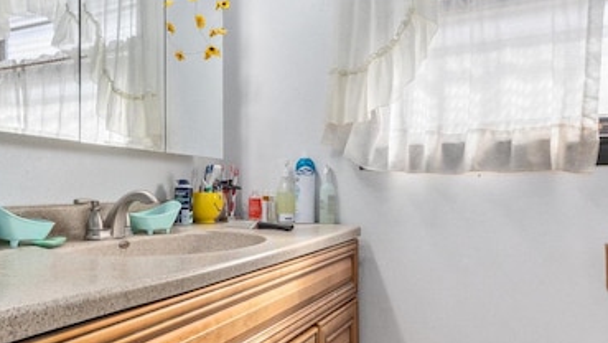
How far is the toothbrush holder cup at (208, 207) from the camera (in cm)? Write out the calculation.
Edges: (208, 191), (208, 224)
True size ~ 10.4 cm
Size in the image = 224 - 191 = 33 px
Focal length ~ 480 px
Distance from the camera = focal length * true size / size in the image = 480 * 10.4 / 33 = 151.3 cm
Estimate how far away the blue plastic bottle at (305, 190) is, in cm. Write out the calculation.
Edges: (305, 156), (305, 223)
True size ~ 21.3 cm
Size in the image = 223 - 156 = 67 px
Distance from the camera = focal length * true size / size in the image = 480 * 21.3 / 67 = 152.6 cm
